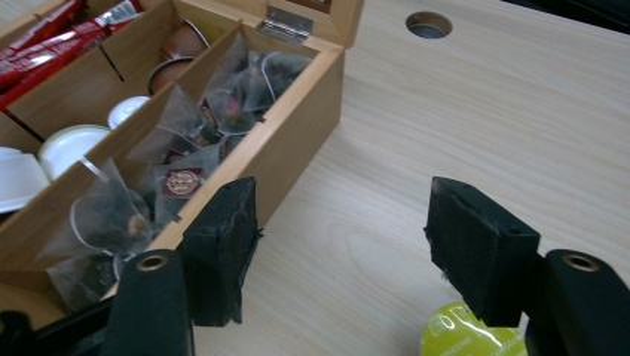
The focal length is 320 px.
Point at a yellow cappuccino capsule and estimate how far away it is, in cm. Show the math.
Position in the image: (458, 335)
Opposite edges: (424, 329), (517, 329)
Size in pixels = 517 - 424 = 93 px
Real size ~ 4.5 cm
Distance from the camera = focal length * real size / size in pixels = 320 * 4.5 / 93 = 15.5 cm
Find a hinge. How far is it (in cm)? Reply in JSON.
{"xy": [286, 25], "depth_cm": 22.8}
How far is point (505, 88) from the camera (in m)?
0.297
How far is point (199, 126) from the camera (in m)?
0.201
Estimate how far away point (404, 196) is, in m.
0.240
